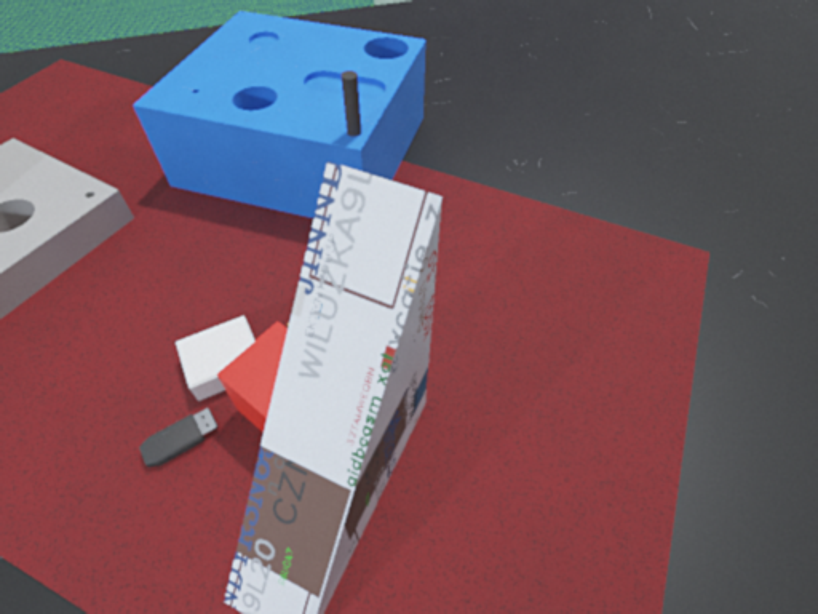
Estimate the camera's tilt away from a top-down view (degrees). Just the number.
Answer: 37
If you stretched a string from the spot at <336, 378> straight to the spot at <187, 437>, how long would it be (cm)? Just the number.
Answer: 13.4
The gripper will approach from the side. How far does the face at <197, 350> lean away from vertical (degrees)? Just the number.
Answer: 90
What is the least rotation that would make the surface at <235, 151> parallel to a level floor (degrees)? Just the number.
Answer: 90
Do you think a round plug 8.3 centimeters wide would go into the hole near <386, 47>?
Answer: no
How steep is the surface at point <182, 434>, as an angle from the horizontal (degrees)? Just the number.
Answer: 1
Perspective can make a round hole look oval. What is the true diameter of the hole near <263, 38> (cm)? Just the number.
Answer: 2.5
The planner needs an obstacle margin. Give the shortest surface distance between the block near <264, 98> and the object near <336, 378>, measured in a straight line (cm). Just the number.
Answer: 13.0
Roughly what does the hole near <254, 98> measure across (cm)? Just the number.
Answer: 3.3
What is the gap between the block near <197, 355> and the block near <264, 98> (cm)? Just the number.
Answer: 11.3
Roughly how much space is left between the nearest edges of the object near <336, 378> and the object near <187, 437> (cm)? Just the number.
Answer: 5.6
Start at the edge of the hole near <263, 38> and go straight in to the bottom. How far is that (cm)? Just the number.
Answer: 0.4
